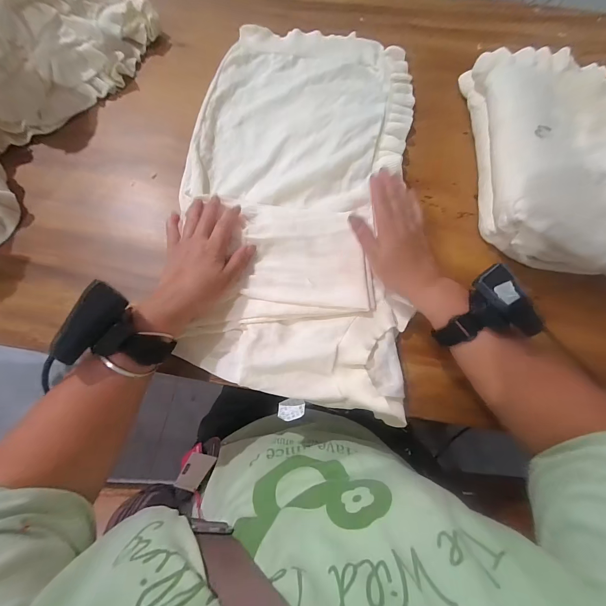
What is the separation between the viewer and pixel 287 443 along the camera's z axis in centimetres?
35.8

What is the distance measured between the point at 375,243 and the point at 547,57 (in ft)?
1.203

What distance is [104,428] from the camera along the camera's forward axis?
272 mm

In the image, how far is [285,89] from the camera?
472 millimetres

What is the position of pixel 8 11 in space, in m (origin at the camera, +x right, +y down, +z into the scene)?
(-0.384, -0.380, 0.393)

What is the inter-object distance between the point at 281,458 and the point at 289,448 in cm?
1.7

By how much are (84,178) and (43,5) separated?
240mm

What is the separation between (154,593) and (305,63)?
2.097ft

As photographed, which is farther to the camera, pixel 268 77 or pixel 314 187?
pixel 268 77

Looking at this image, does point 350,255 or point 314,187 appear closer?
point 350,255

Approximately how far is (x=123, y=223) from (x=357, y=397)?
1.246 ft

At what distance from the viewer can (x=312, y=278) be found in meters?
0.370

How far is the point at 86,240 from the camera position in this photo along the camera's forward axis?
39.4cm

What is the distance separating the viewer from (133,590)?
0.178 meters

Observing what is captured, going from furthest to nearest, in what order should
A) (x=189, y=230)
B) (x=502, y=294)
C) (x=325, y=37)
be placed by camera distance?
(x=325, y=37) → (x=189, y=230) → (x=502, y=294)

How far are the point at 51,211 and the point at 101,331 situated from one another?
0.878 feet

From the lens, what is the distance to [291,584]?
0.193 m

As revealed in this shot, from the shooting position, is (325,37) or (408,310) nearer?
(408,310)

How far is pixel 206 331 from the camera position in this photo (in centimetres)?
35.9

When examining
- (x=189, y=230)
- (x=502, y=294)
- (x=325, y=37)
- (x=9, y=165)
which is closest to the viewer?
(x=502, y=294)

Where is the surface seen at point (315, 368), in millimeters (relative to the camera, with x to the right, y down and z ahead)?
(14, 73, 336)

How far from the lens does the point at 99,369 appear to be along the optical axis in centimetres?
26.5

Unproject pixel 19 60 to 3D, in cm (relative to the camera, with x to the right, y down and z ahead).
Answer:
(-38.6, -33.1, 41.2)
